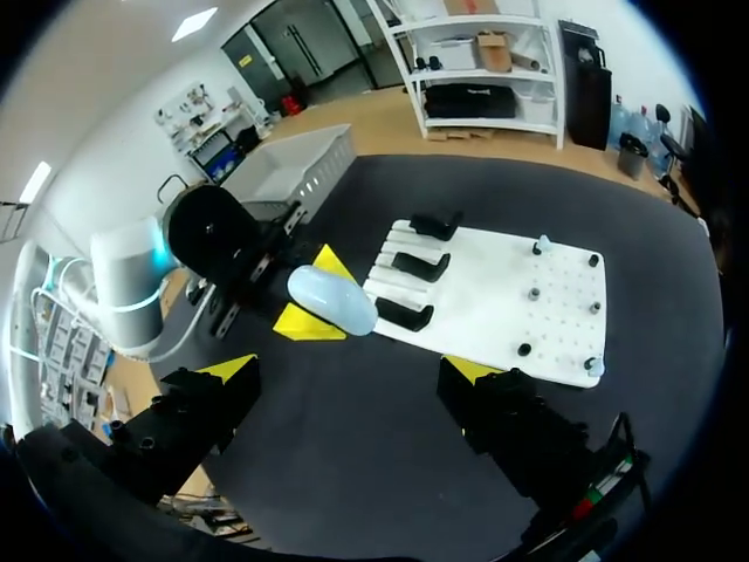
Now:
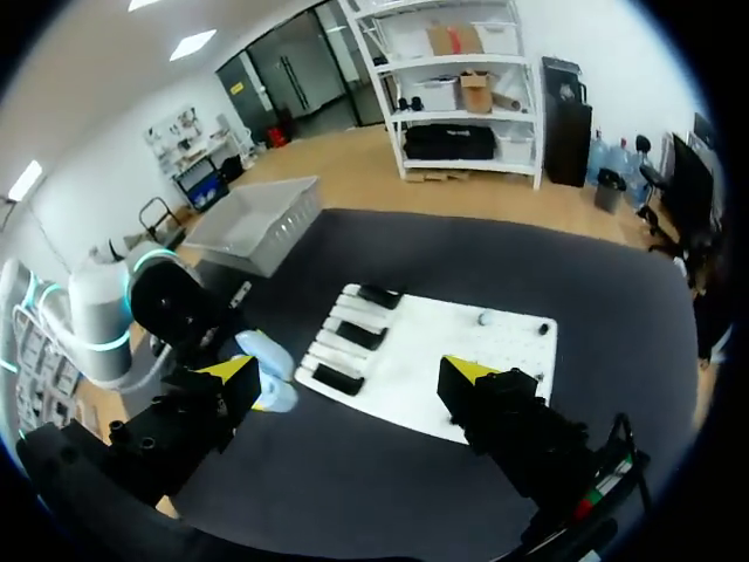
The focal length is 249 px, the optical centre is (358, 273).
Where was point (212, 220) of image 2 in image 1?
[239, 178]
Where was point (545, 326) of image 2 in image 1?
[595, 257]
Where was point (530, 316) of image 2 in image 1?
[579, 249]
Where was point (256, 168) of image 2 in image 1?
[273, 136]
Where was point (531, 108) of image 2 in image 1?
[551, 69]
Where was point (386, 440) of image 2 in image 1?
hidden
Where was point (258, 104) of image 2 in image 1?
[268, 74]
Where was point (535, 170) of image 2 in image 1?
[557, 130]
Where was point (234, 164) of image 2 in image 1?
[250, 135]
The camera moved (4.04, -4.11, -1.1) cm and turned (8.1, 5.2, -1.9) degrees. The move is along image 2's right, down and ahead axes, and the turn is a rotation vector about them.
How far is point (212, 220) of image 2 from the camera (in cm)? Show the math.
Same point in image 1: (239, 178)
Lens distortion: too large to triangulate
Estimated depth ≈ 59.1 cm
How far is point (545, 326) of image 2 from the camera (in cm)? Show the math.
Same point in image 1: (595, 257)
Lens distortion: too large to triangulate
Estimated depth ≈ 22.2 cm
